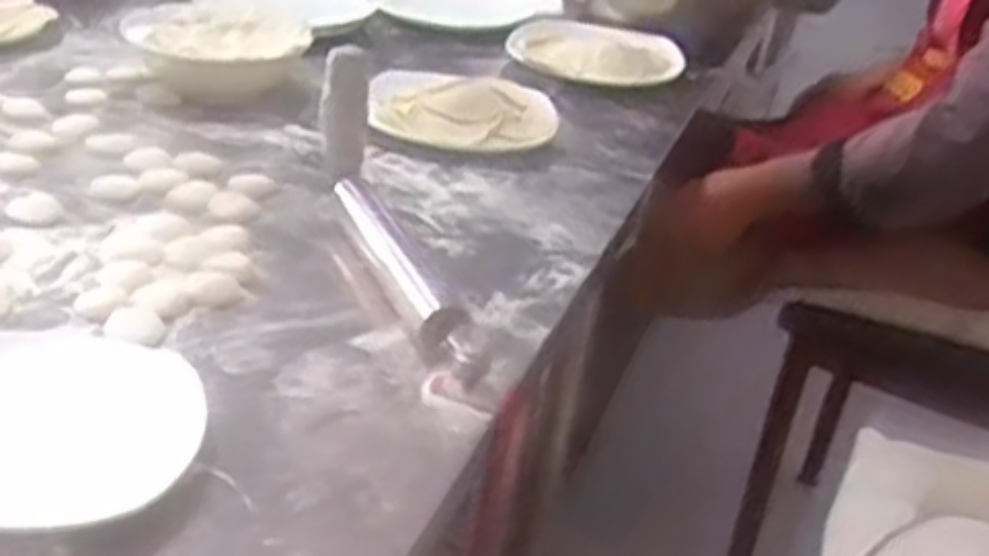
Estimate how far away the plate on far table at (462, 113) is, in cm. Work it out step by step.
Edge pixels: (367, 107), (559, 121)
Physical span ≈ 17.2 cm
Span in pixels = sqrt((559 - 367)^2 + (121 - 107)^2) = 193 px
Focal length ≈ 1210 px
Depth = focal length * physical span / span in pixels = 1210 * 17.2 / 193 = 107.8 cm
